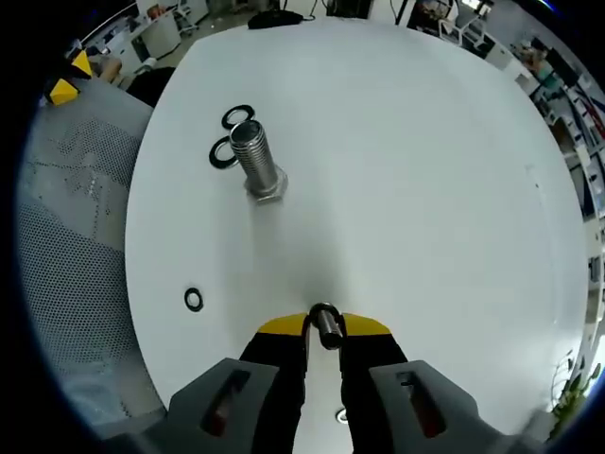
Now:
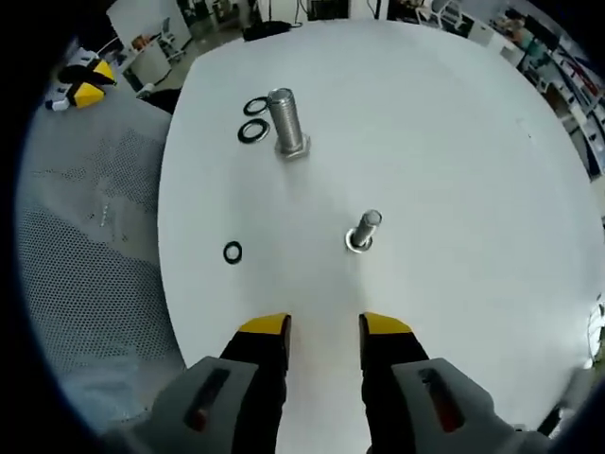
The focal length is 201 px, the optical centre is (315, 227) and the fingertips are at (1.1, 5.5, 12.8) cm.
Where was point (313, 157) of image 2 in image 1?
[288, 198]
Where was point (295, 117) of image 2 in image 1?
[267, 159]
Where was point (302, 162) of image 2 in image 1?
[274, 206]
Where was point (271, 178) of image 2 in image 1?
[238, 220]
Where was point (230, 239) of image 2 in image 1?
[191, 285]
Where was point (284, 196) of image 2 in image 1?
[249, 246]
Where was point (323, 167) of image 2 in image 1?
[300, 204]
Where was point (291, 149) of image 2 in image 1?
[262, 192]
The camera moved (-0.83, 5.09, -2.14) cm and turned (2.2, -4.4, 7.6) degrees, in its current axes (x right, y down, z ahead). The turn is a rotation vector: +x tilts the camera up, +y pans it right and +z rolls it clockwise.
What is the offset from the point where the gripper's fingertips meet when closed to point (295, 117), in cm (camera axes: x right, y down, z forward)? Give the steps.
In image 1: (267, 159)
Lens distortion: too large to triangulate
Depth by eye ≈ 13.3 cm
Right of the camera ≈ -1.5 cm
Down from the camera ≈ -8.1 cm
Offset = (right, down, depth) - fingertips = (-1.5, -8.1, 13.3) - (1.1, 5.5, 12.8) = (-2.6, -13.6, 0.5) cm
Between the fingers? no
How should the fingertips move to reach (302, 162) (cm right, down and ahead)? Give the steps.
In image 1: (274, 206)
Lens distortion: small
Without the rotation = (274, 206) rotated by (-2.2, 4.4, -7.6) degrees = (288, 218)
Shift in y = 218 - 162 = 56 px
Pixels from centre = 218 - 227 = -9 px
Depth = (focal length · move down - pixels from centre · move ahead) / shift = (201 · 5.09 - (-9) · (-2.14)) / 56 = (1023.09 - 19.26) / 56 = 1003.83 / 56 = 17.9 cm
Right of the camera ≈ -1.3 cm
Down from the camera ≈ -6.0 cm
Offset = (right, down, depth) - fingertips = (-1.3, -6.0, 17.9) - (1.1, 5.5, 12.8) = (-2.4, -11.5, 5.1) cm
Between the fingers? no
